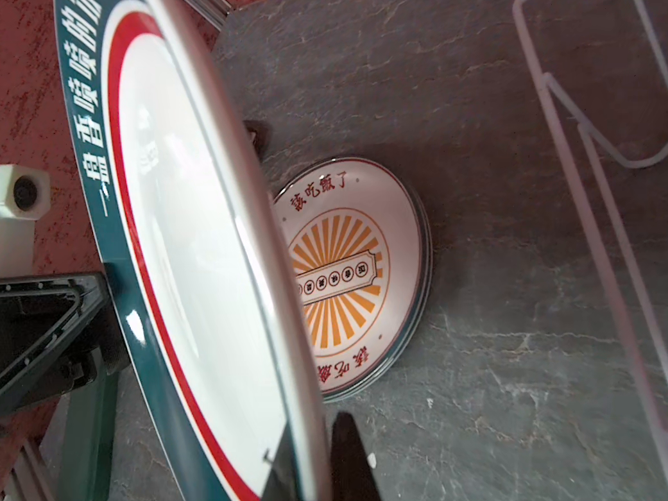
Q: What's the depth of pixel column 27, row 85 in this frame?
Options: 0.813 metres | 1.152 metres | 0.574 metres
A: 0.574 metres
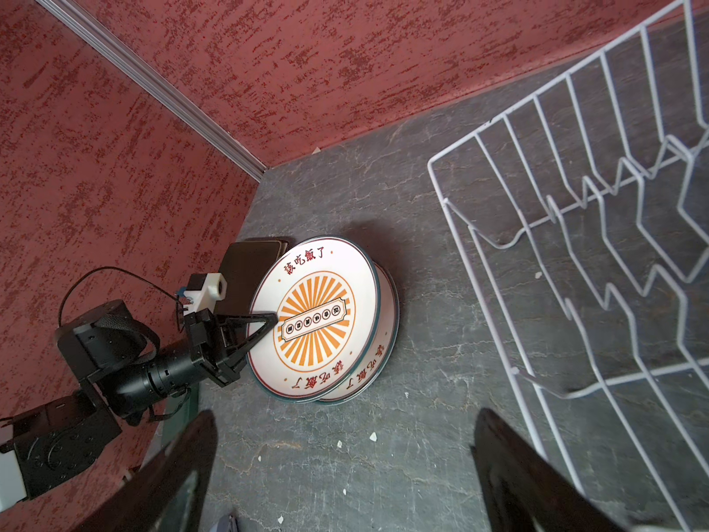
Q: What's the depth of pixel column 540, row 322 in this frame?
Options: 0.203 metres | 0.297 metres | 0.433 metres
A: 0.297 metres
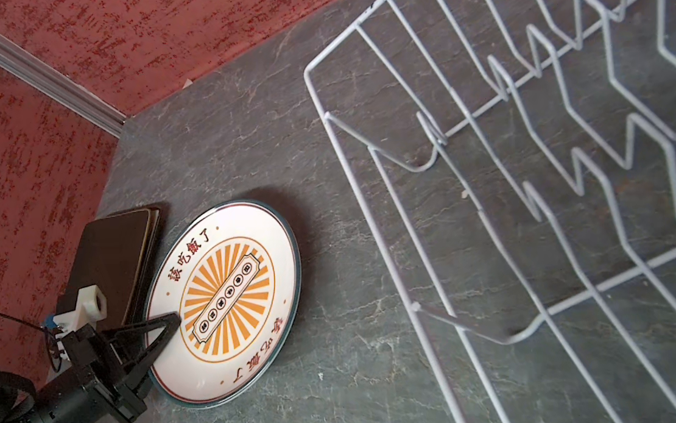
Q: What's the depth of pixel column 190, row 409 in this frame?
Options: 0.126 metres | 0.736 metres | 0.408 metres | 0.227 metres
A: 0.408 metres
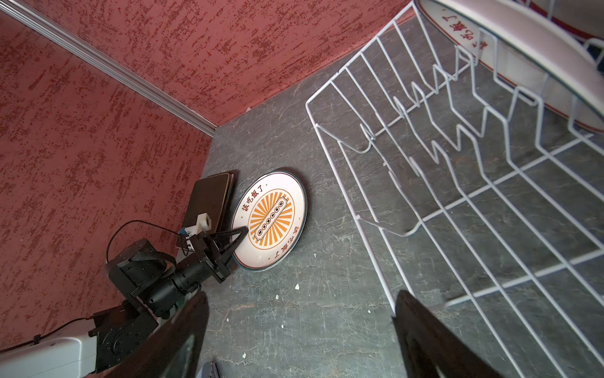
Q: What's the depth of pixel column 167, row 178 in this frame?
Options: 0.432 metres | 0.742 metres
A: 0.742 metres
